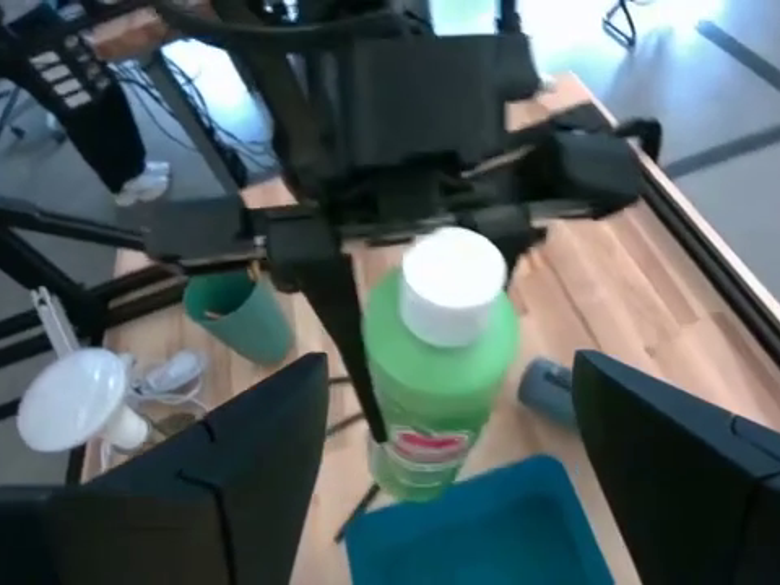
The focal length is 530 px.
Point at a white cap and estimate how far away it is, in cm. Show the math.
Location: (454, 265)
Endpoints: (450, 347), (455, 228)
Apparent size = sqrt((455 - 450)**2 + (347 - 228)**2) = 119 px
True size ~ 3.2 cm
Distance from the camera = focal length * true size / apparent size = 530 * 3.2 / 119 = 14.3 cm
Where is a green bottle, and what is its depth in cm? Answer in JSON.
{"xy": [439, 322], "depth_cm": 13.6}
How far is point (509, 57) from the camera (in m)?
0.148
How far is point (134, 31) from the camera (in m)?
1.386
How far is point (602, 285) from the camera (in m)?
0.579
